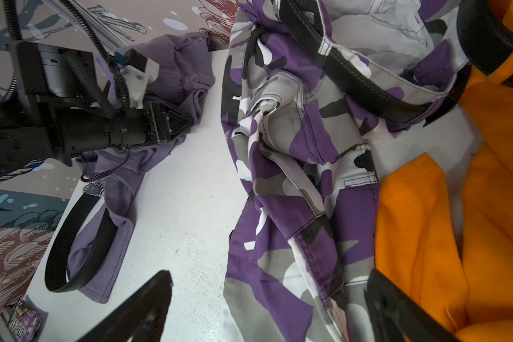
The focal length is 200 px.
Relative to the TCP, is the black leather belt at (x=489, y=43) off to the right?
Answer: yes
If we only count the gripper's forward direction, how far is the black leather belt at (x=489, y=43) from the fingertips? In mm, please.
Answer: about 138 mm
